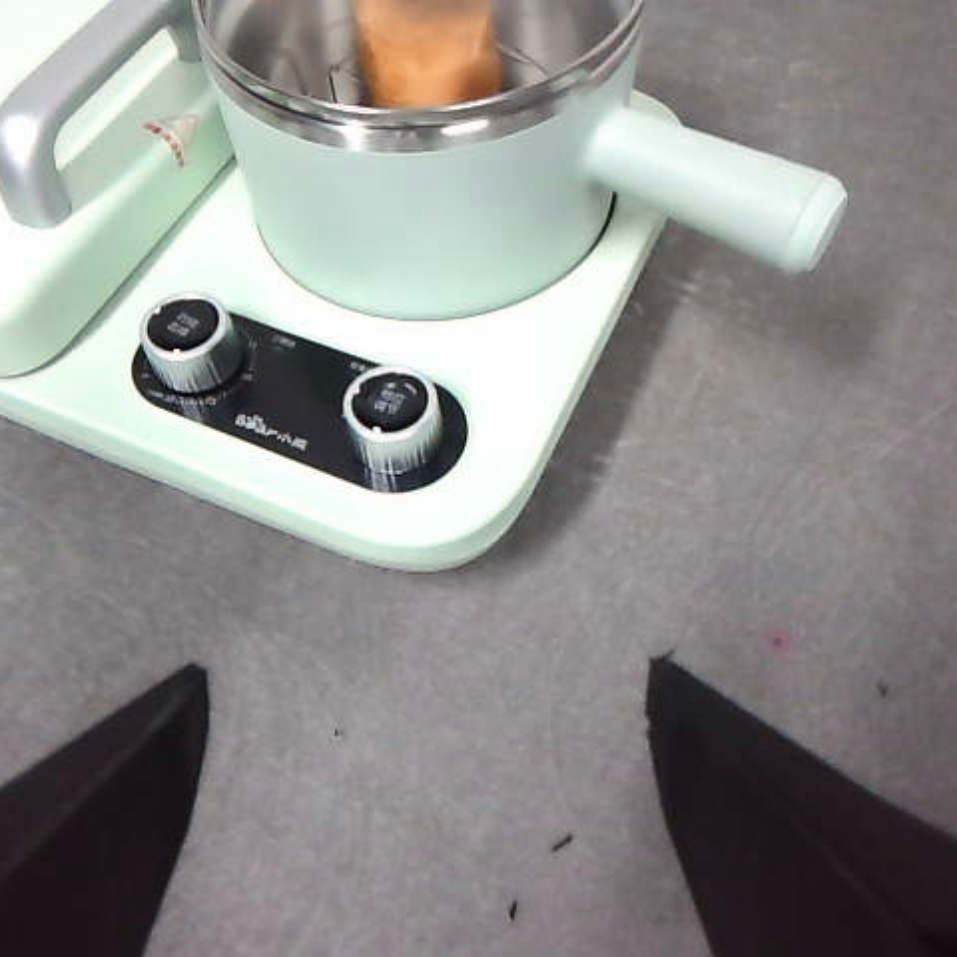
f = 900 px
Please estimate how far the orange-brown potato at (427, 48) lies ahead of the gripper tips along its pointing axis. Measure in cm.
24.4
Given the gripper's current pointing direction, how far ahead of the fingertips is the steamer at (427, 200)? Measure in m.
0.207
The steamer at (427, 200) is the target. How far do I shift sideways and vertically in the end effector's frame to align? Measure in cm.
right 0.1, then up 4.9
